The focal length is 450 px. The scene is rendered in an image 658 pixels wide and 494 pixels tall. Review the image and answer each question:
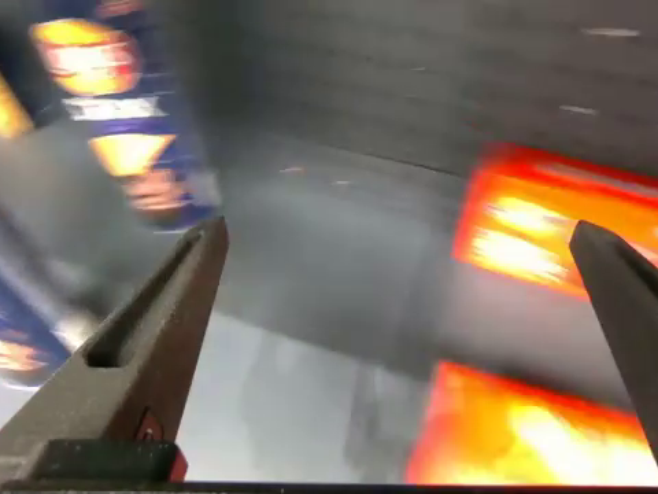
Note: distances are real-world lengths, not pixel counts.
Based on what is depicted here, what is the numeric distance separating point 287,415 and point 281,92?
0.828ft

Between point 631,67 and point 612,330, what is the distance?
0.235 metres

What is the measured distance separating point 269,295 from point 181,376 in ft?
0.950

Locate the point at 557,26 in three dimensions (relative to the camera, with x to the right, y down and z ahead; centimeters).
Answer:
(13.7, -13.2, 25.5)

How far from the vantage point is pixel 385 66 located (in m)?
0.320

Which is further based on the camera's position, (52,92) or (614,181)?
(52,92)

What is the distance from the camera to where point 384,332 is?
1.154ft

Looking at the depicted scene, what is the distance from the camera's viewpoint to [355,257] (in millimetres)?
404

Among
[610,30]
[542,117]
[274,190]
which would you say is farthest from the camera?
[274,190]

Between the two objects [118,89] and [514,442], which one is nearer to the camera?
[514,442]

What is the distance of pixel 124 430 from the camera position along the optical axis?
0.235 feet

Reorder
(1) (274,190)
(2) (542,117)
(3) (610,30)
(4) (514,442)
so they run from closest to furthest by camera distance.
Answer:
(4) (514,442) → (3) (610,30) → (2) (542,117) → (1) (274,190)

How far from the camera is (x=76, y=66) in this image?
296 millimetres

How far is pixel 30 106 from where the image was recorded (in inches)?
20.96

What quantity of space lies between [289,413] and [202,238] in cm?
23.6

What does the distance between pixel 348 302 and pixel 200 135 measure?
0.222 metres

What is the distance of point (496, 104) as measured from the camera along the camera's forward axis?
306mm

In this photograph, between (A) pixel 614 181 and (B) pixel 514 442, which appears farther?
(A) pixel 614 181

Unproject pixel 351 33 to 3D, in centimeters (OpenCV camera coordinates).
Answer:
(1.6, -15.0, 31.2)

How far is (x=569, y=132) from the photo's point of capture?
11.77 inches

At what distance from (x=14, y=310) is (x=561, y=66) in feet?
1.185

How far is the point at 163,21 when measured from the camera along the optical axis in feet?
1.218

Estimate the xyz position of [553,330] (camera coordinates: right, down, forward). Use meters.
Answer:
(0.177, 0.066, 0.337)
